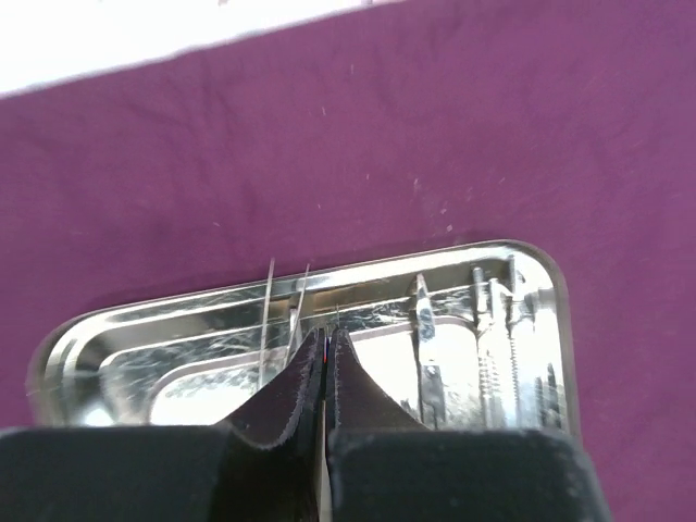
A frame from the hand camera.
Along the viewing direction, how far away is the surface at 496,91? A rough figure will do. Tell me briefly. From the viewpoint of this photo, the surface at 496,91 is 8 inches away.
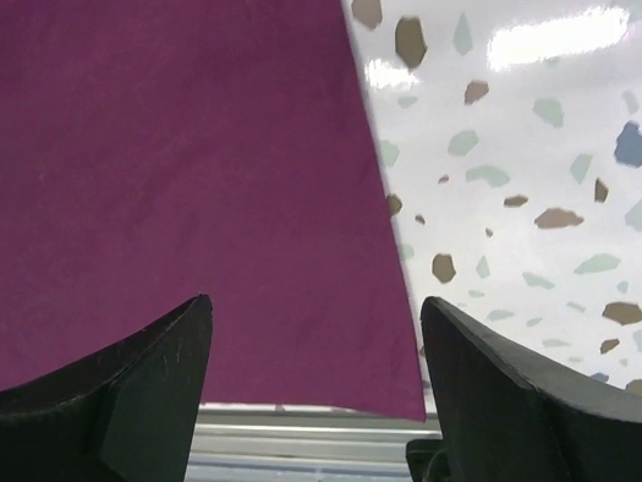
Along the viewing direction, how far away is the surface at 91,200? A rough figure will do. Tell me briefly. From the viewpoint of this photo, the surface at 91,200 is 11 inches away.
